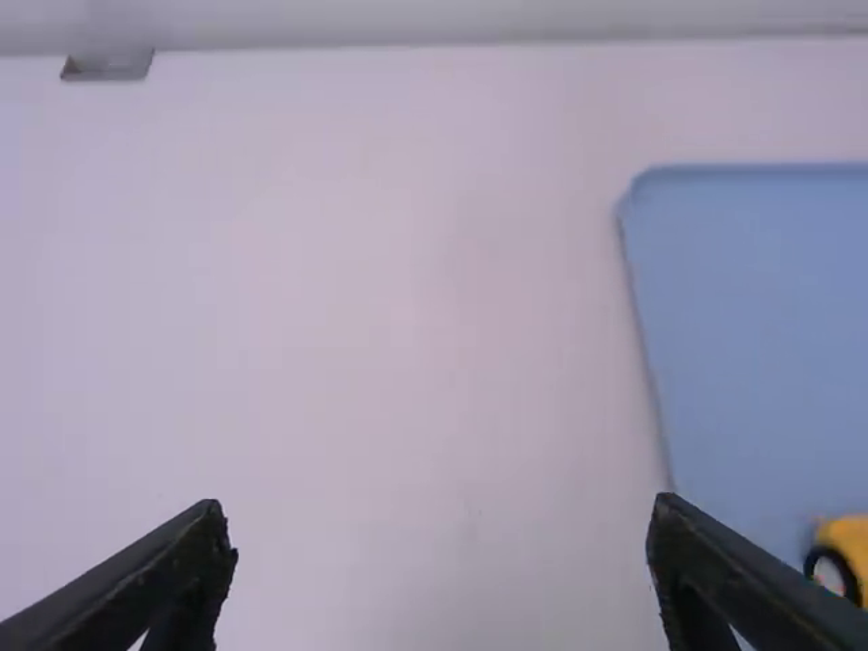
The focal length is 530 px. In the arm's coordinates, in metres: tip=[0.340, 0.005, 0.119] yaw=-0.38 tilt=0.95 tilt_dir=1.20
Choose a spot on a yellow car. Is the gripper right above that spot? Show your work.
Yellow car: at (836, 562)
Going straight down, the gripper lands at: (446, 582)
Gap right in the image ≈ 0.155 m
Gap up in the image ≈ 0.004 m
Image right, in the arm's axes = (cos(yaw), sin(yaw)) = (cos(-0.38), sin(-0.38)) = (0.929, -0.371)
Image up, in the arm's axes = (-sin(yaw), cos(yaw)) = (0.371, 0.929)
Move = gap right × image right + gap up × image up = 0.155 × (0.929, -0.371) + 0.004 × (0.371, 0.929) = (0.145, -0.054) m
Goal = tip + move = (0.340, 0.005) + (0.145, -0.054) = (0.485, -0.049) m
Distance to move = √(0.145² + (-0.054)²) = 0.155 m
Lined up (within 0.02 m)? 0.155 ≥ 0.02, so no
